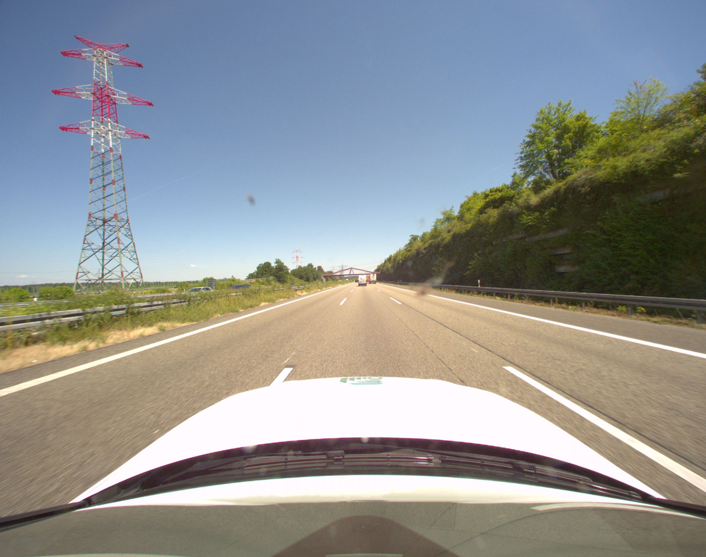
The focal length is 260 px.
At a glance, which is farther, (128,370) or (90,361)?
(90,361)

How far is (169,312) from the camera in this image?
1007 centimetres

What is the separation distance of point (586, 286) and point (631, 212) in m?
4.19

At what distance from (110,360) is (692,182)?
19.8 metres

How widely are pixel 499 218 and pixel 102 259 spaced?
89841mm

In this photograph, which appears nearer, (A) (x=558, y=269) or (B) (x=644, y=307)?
(B) (x=644, y=307)

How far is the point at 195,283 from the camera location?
7037 centimetres

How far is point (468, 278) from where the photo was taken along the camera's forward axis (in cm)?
3133

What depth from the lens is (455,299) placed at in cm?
1823

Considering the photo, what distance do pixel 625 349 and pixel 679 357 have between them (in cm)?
71

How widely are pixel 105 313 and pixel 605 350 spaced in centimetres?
1312

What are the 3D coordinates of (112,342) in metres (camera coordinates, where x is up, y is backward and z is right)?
(-1.66, -6.74, -6.25)

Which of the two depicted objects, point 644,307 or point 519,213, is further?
point 519,213

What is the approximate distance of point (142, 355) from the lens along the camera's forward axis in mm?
5649

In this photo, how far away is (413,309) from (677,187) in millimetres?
12324

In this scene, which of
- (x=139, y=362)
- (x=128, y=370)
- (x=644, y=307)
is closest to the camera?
(x=128, y=370)

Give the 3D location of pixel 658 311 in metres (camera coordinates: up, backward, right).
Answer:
(-1.30, -10.20, 11.59)

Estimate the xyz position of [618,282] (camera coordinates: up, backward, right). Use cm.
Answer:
(-25, -1273, 1258)

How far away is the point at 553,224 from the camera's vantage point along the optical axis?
59.5 feet

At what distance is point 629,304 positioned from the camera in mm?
9903

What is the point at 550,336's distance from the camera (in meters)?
6.69

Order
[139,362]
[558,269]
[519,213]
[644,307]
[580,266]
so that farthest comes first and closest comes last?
1. [519,213]
2. [558,269]
3. [580,266]
4. [644,307]
5. [139,362]

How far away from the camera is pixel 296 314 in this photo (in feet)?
39.0
